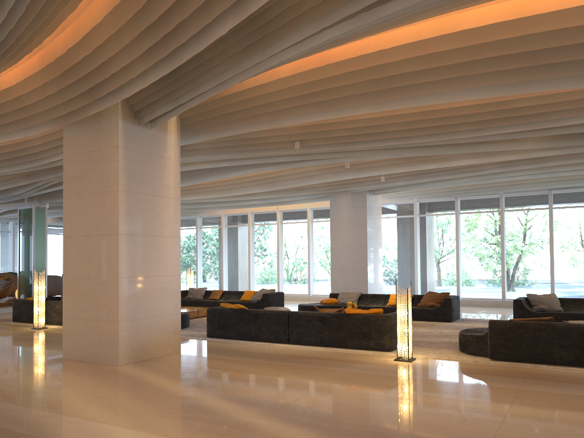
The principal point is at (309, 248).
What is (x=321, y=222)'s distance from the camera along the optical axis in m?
19.0

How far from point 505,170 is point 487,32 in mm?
6700

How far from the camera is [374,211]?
52.1 ft

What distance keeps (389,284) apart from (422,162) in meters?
7.20

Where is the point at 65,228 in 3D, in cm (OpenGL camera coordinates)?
(-376, 30, -779)

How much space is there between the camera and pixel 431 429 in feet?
14.1

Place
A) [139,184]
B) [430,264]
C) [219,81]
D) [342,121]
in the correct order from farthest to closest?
[430,264]
[342,121]
[139,184]
[219,81]

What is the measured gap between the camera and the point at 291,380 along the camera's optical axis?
6191 mm

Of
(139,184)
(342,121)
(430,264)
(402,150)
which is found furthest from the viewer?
(430,264)

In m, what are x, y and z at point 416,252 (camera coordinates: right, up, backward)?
(3.61, -0.14, -17.03)

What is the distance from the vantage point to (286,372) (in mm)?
6648

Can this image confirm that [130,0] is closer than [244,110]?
Yes

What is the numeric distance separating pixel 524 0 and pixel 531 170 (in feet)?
25.0

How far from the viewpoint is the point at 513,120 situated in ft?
26.2

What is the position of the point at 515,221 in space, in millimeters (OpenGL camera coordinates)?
(6405, 829, -15743)

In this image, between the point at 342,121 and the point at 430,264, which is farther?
the point at 430,264

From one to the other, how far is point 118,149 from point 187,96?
5.12 ft

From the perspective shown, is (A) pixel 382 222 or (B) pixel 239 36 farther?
(A) pixel 382 222

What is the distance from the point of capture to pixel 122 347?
723 centimetres

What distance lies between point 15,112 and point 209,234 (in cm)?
1401

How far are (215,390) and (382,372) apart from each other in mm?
2167

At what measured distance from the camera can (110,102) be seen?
6.57 m

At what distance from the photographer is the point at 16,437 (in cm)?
423
